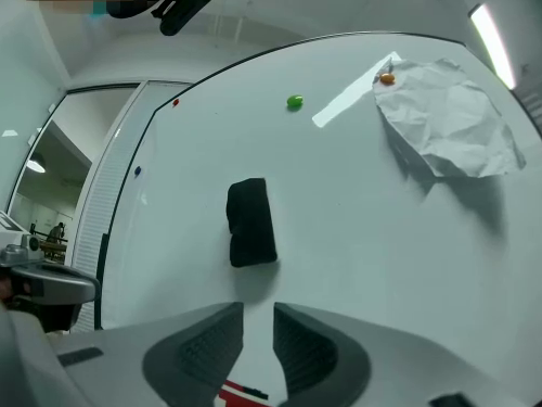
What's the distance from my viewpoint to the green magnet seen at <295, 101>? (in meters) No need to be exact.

Relative to the camera, the green magnet seen at <295, 101> sits at a depth of 0.26 meters.

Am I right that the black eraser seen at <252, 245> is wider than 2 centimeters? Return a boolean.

True

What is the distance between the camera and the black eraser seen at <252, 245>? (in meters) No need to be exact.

The depth of the black eraser seen at <252, 245> is 0.18 meters.

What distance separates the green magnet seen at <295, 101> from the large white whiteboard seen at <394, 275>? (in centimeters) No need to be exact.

A string stretched from the green magnet seen at <295, 101> to the large white whiteboard seen at <394, 275> would measure 31 centimeters.

